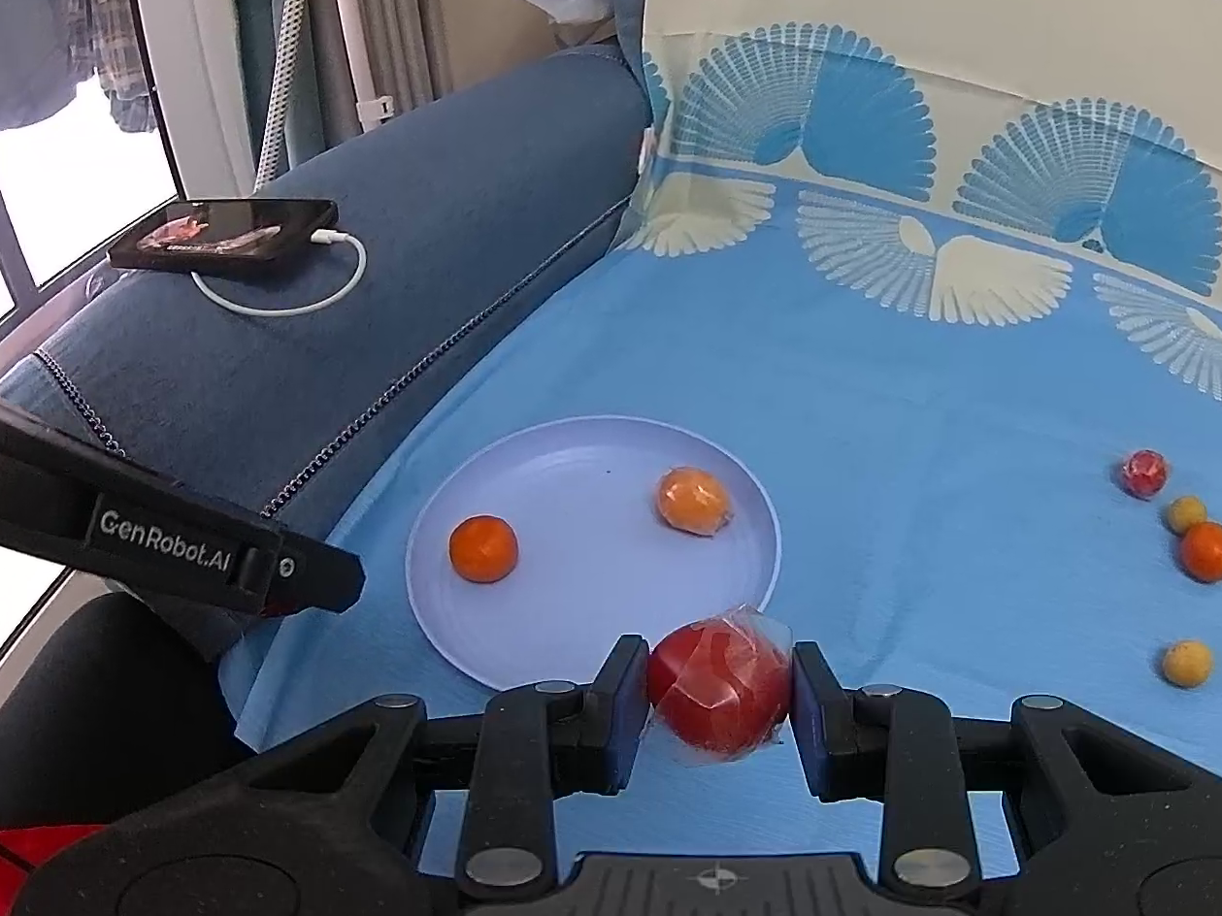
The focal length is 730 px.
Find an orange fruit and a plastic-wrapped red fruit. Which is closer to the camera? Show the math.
Orange fruit: at (485, 552), depth ≈ 36.5 cm
Plastic-wrapped red fruit: at (717, 678), depth ≈ 12.6 cm
Comparison: 12.6 < 36.5
Answer: plastic-wrapped red fruit
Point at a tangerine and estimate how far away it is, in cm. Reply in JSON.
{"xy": [1208, 552], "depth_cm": 36.5}
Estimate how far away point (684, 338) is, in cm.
55.6
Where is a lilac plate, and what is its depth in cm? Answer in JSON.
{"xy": [599, 573], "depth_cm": 38.5}
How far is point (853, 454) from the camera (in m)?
0.460
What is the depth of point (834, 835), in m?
0.284
